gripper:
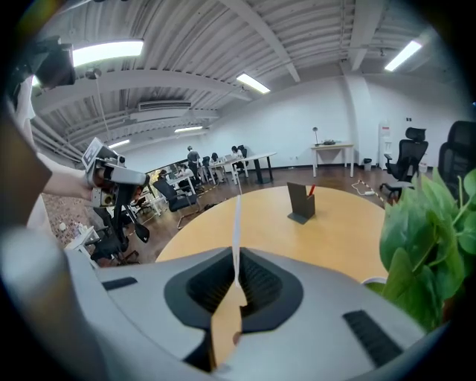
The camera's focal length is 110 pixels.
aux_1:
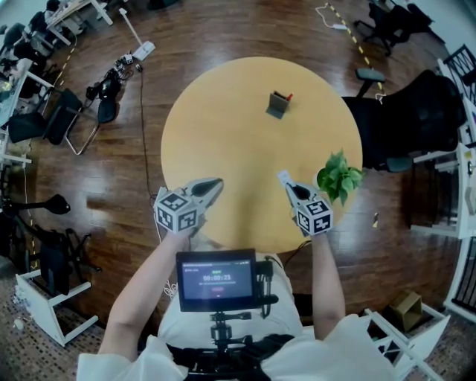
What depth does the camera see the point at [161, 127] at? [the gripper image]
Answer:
3.93 m
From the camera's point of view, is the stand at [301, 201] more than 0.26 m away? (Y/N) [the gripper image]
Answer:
Y
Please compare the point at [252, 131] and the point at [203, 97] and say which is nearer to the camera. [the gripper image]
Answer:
the point at [203, 97]
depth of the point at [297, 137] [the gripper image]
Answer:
3.10 m
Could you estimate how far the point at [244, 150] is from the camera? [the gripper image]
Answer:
4.35 m
